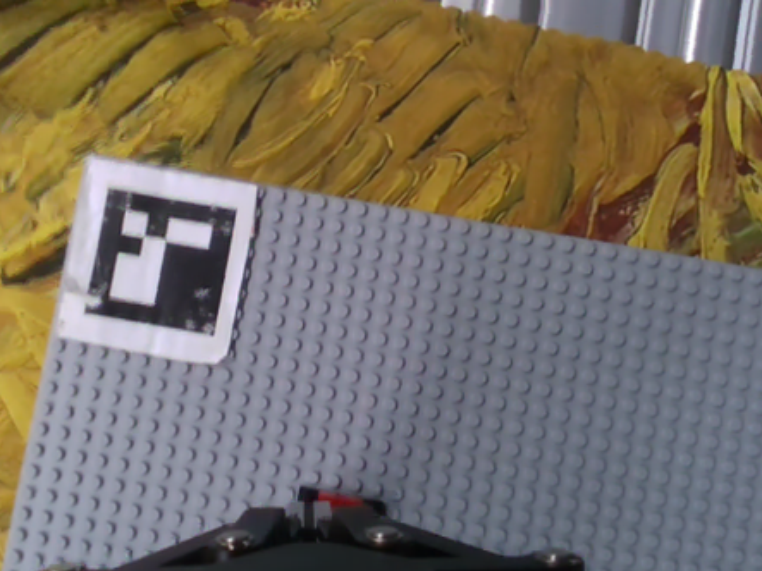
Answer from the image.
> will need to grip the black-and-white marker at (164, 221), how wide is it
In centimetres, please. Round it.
approximately 7 centimetres
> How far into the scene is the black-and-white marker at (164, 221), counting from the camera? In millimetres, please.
approximately 296 millimetres
